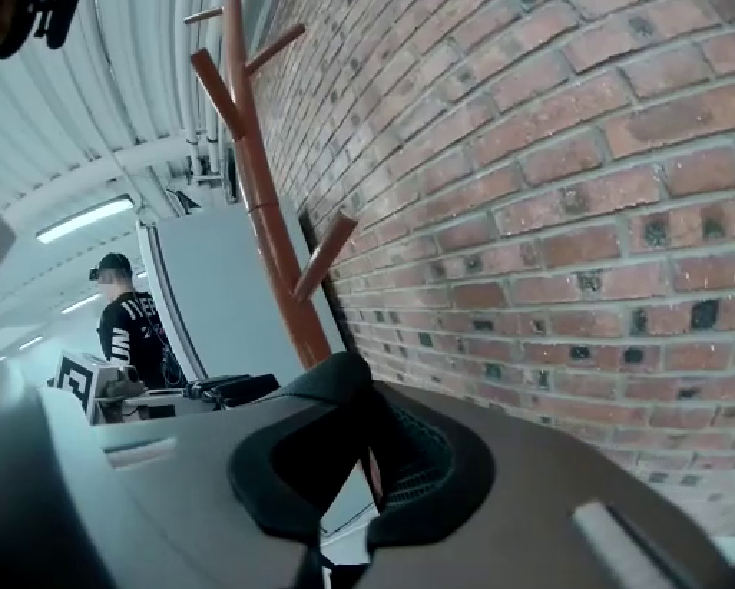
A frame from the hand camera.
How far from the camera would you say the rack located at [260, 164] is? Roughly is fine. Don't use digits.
seventeen centimetres
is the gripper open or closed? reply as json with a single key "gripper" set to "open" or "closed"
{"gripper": "closed"}
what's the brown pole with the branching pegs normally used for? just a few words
hanging coats and hats
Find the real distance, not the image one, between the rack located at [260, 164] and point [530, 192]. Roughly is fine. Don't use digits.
thirty-four centimetres
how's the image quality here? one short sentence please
it's a bit soft with strong wide-angle distortion and a cool bluish tint.
